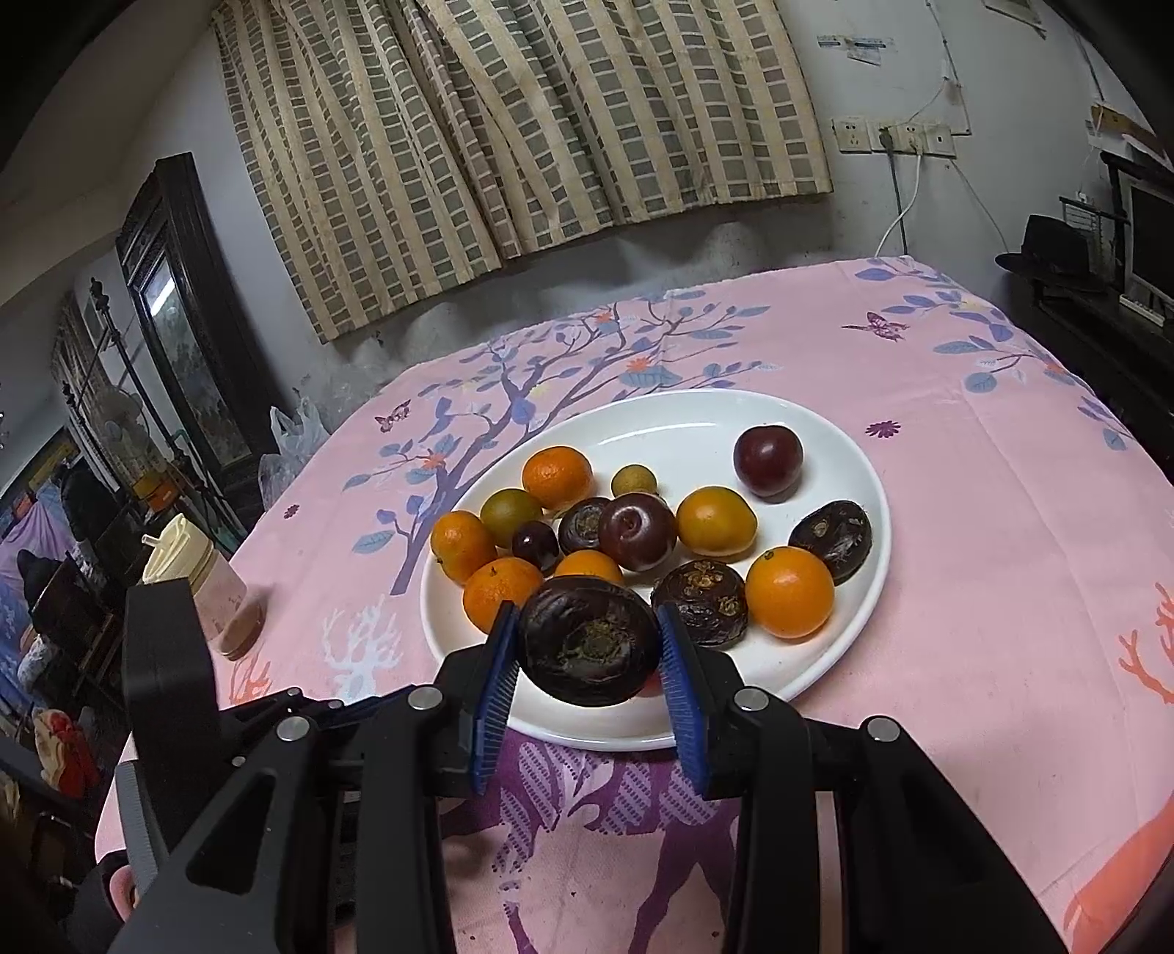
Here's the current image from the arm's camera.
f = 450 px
Judging by depth from the camera, is the dark brown fruit seen at (706, 591) closer or farther than the firm dark fruit seen at (588, 637)?
farther
Relative to the camera, is the white plate seen at (682, 435) closer or farther than the dark brown fruit seen at (706, 591)?
farther
Is the gripper opening of 0.02 meters wide enough to fit around the firm dark fruit seen at (588, 637)?
No.
